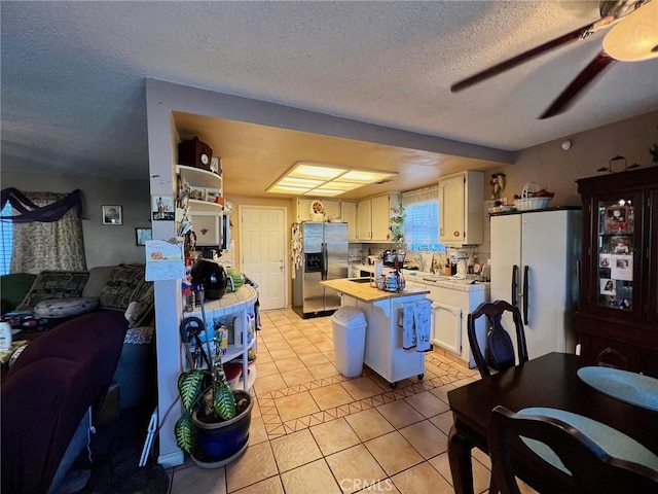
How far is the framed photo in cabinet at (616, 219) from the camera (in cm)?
204.9
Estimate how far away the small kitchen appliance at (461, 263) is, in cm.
350.5
